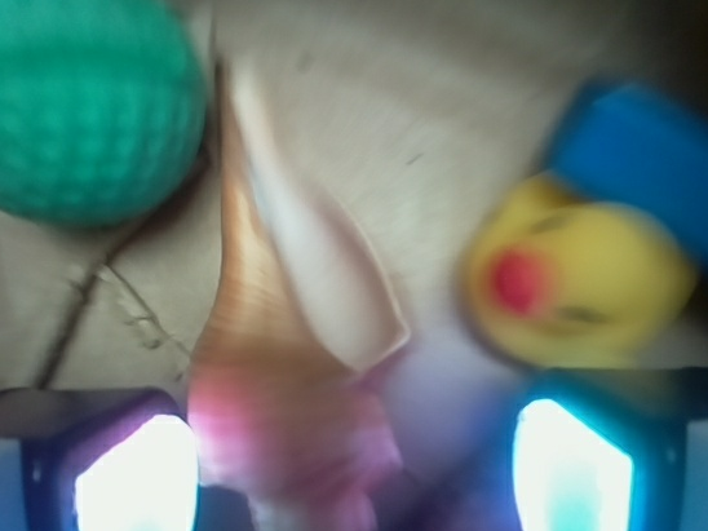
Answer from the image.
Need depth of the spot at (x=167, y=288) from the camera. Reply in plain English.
The spot at (x=167, y=288) sits 0.113 m from the camera.
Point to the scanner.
I can't find the scanner in this picture.
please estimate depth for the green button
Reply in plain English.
I can't see the green button here.
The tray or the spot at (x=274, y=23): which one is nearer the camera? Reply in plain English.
I don't see any tray in this image.
